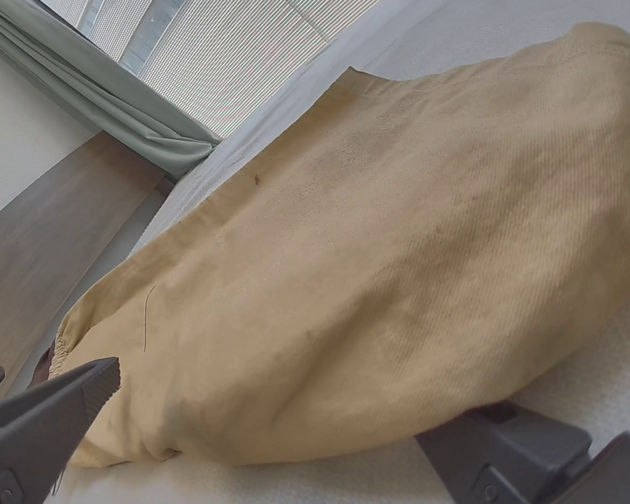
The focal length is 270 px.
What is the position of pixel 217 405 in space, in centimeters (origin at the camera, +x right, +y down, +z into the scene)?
(-2.8, 4.9, 7.6)

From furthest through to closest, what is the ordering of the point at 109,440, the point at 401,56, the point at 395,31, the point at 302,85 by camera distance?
the point at 302,85 → the point at 395,31 → the point at 401,56 → the point at 109,440

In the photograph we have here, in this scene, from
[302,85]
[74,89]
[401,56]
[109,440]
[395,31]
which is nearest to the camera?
[109,440]

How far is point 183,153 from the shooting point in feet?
3.367

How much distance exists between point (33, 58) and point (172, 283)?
4.688 feet

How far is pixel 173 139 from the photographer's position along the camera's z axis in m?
0.986

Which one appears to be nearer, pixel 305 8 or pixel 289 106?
pixel 289 106

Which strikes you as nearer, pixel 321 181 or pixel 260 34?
pixel 321 181

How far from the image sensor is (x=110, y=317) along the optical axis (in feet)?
0.780

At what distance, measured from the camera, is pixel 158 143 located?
97.1 centimetres

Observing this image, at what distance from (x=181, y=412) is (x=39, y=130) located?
1396 millimetres

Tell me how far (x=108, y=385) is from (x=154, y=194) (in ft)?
4.100

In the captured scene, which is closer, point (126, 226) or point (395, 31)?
point (395, 31)

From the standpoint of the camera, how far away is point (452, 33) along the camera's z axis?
0.183 metres

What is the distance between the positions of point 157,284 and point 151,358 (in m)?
0.115

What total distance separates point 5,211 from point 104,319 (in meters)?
0.871

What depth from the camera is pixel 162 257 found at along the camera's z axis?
0.818 ft

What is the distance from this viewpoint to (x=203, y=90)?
98.8 centimetres

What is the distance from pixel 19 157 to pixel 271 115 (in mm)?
1052

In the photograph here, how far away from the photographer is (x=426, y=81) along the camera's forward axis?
0.475 ft

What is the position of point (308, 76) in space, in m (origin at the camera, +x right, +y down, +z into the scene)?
(0.002, -0.398, 0.559)

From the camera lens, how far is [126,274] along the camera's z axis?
0.829 ft

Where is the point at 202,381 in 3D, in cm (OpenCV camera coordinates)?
(-3.6, 4.5, 8.2)
